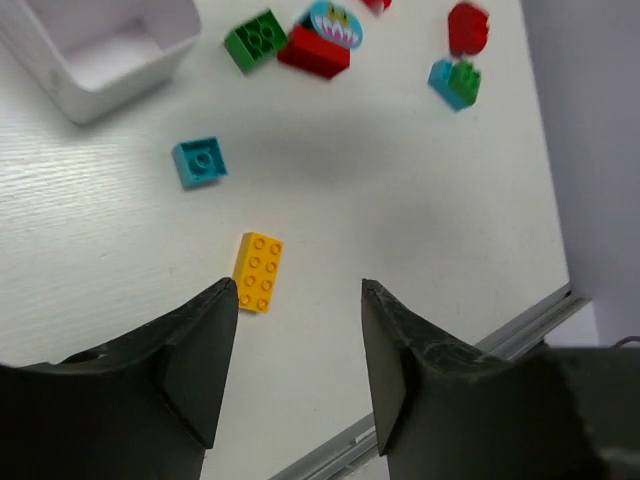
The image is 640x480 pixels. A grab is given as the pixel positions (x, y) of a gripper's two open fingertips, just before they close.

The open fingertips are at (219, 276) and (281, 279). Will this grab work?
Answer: Yes

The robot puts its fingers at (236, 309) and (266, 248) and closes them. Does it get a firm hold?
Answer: No

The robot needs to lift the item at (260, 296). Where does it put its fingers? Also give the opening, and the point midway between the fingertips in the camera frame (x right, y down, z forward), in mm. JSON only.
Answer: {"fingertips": [[224, 264], [279, 278]], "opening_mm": 54, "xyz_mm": [-52, 25, 342]}

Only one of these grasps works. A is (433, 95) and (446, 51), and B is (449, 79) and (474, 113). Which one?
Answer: A

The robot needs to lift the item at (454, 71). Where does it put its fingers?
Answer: [[440, 53], [461, 116]]

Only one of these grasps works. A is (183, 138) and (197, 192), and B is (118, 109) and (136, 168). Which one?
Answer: A

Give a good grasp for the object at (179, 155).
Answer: [[164, 171], [227, 158]]

